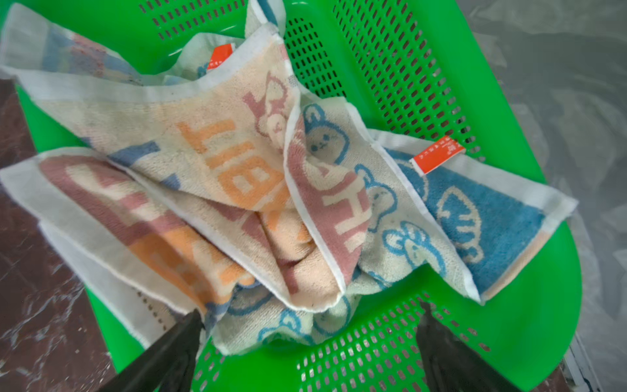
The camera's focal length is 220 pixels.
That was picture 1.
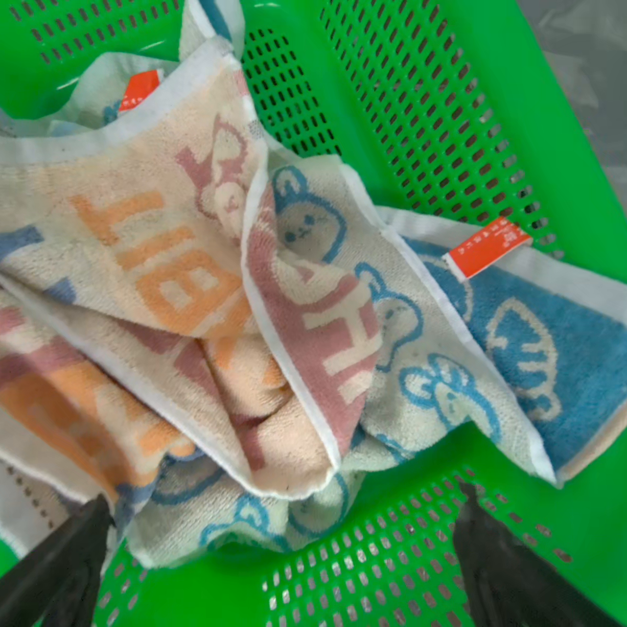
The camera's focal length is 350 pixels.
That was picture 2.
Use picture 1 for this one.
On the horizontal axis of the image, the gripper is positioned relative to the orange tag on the left.
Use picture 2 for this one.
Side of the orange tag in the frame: right.
